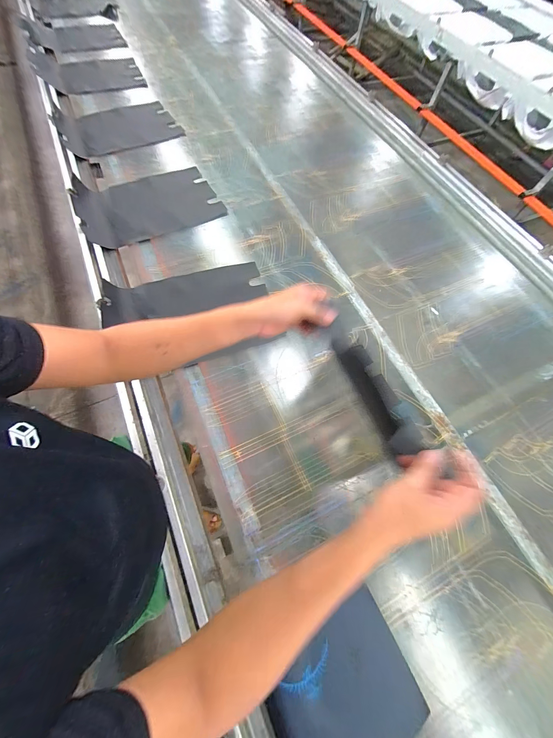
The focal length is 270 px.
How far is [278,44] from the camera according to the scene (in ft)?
5.049

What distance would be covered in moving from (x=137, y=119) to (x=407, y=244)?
1.246m

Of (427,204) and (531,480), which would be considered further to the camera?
(427,204)

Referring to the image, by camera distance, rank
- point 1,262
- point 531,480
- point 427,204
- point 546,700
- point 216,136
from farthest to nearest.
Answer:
point 1,262
point 216,136
point 427,204
point 531,480
point 546,700

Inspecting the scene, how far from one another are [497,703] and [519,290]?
3.364ft

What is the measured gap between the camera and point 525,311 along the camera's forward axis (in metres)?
0.834

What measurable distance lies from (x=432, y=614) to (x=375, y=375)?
0.530 metres

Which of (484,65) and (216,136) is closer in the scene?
(216,136)

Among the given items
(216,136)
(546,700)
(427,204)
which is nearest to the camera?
(546,700)

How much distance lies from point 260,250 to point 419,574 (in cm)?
96.8

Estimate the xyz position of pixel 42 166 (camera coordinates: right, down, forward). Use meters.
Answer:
(-1.609, -1.392, 1.828)

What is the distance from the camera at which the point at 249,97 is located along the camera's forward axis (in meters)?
1.245

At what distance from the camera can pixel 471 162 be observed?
1.983 meters

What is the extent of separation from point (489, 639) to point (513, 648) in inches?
1.72

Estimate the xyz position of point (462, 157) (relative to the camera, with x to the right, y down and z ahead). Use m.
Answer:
(1.422, -1.612, 2.026)

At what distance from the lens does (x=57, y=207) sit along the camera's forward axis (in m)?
1.820

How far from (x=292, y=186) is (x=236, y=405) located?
0.901 m

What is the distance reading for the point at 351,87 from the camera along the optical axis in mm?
1273

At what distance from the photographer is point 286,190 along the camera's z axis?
1039 mm

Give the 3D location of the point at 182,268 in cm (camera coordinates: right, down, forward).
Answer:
(-29.9, -31.9, 84.5)

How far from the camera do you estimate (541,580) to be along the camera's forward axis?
0.555 metres

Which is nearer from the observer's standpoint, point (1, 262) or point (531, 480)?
point (531, 480)

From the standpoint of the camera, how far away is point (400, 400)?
0.737 meters
